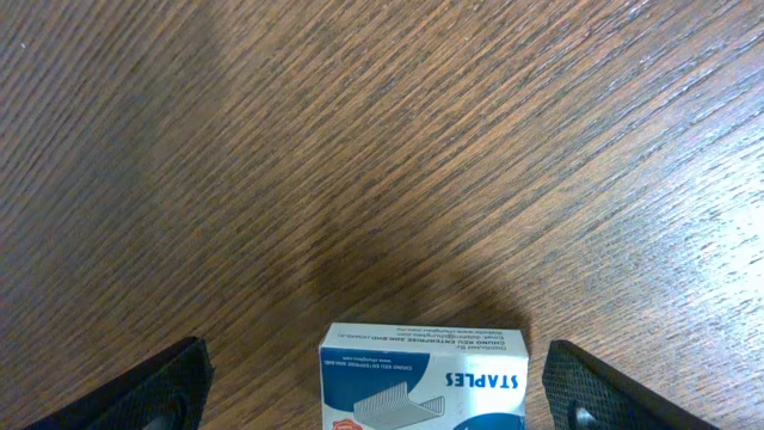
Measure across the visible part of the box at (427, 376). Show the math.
Real span ~ 5.1 cm
Edge pixels: (321, 376), (527, 376)
Span in pixels = 527 - 321 = 206 px
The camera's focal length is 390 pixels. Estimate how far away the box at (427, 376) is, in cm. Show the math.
Distance = focal length * real span / span in pixels = 390 * 5.1 / 206 = 9.7 cm
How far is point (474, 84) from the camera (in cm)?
9.0
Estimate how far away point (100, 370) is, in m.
0.133
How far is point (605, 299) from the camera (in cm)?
9.7
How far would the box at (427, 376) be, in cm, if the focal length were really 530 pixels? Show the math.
Distance = focal length * real span / span in pixels = 530 * 5.1 / 206 = 13.1 cm
